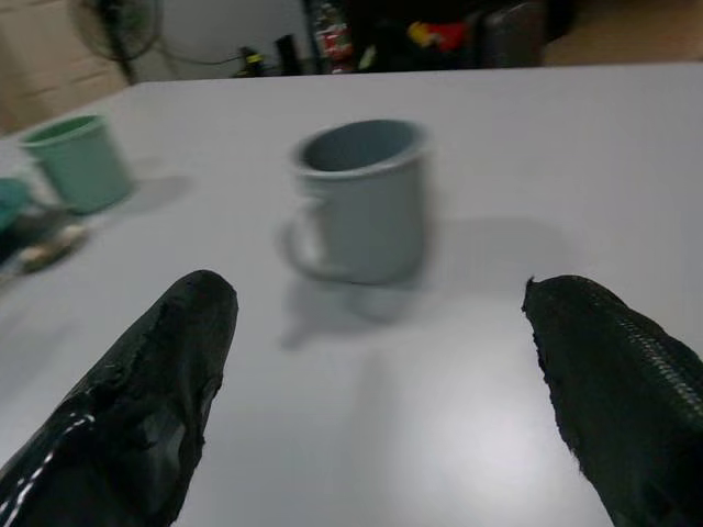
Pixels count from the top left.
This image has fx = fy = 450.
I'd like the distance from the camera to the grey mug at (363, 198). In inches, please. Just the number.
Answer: 9.5
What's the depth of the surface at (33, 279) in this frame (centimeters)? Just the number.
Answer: 36.8
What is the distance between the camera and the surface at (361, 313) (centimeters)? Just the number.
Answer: 26.4
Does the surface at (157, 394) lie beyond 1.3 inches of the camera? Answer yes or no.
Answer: yes
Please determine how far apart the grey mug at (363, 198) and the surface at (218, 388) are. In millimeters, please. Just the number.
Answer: 167
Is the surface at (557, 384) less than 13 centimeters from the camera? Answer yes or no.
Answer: yes
